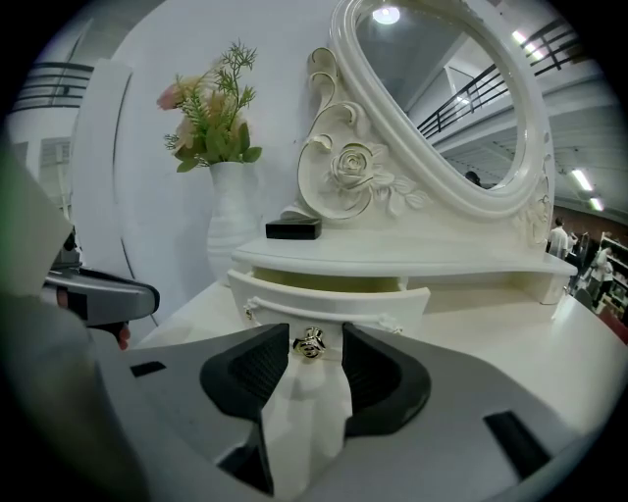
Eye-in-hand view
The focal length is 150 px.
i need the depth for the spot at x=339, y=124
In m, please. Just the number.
0.181

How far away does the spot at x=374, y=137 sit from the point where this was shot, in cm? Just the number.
17.9

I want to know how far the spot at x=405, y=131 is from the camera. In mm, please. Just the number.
156

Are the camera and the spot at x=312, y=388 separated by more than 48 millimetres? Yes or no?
Yes

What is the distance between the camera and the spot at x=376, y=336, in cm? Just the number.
7.4

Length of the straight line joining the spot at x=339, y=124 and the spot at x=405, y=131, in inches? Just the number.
3.8

